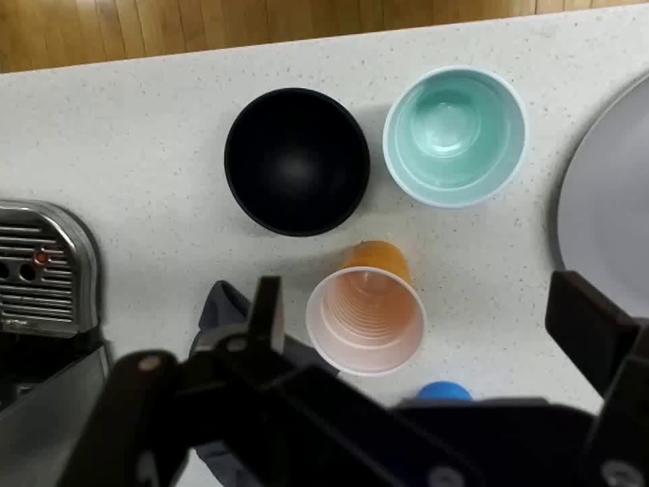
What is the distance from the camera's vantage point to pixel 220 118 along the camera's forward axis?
467mm

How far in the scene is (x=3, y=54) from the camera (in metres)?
1.44

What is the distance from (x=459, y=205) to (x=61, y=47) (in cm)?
145.1

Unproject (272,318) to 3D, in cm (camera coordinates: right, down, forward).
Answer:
(-1.4, 2.0, 12.9)

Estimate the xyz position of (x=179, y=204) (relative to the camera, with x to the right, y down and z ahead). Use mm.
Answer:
(-148, -40, 503)

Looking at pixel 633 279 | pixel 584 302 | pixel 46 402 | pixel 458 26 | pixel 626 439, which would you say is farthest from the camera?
pixel 46 402

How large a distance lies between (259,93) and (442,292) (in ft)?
0.84

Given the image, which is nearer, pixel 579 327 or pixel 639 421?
pixel 639 421

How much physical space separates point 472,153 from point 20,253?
451 mm

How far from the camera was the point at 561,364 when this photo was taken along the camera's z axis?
1.583 feet

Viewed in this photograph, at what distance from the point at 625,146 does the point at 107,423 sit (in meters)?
0.44

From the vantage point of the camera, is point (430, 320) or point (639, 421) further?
point (430, 320)

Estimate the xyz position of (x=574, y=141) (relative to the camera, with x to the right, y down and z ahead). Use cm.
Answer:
(21.1, -8.7, 41.7)

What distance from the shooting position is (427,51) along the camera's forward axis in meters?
0.41

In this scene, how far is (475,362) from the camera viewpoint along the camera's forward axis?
499 millimetres

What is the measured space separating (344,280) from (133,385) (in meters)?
0.37

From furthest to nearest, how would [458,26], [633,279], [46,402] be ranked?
[46,402] → [633,279] → [458,26]

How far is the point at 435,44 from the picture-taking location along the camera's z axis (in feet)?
1.35

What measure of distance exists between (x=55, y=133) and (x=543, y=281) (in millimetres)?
503

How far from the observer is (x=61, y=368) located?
1.721 ft

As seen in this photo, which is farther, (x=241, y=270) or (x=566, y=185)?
(x=241, y=270)

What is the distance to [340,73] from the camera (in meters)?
0.43

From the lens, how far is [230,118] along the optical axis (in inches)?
18.30
